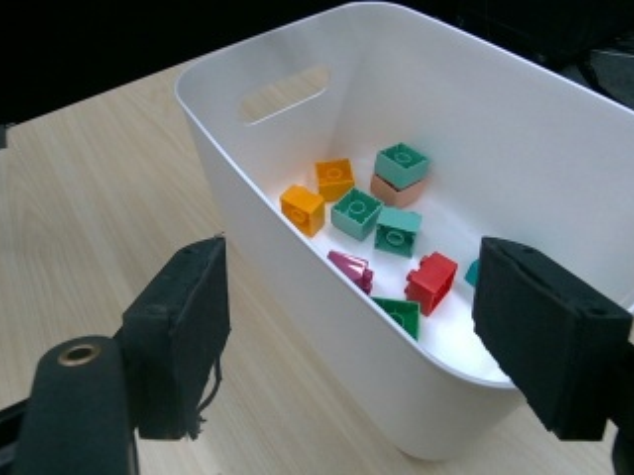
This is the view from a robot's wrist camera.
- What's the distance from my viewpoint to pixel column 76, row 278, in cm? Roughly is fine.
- 35 cm
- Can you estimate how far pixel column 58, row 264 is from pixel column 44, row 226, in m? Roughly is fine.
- 0.05 m
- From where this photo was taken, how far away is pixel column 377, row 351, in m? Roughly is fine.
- 0.18 m
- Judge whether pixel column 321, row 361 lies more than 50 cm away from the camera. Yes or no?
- No
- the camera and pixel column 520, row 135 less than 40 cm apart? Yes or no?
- Yes
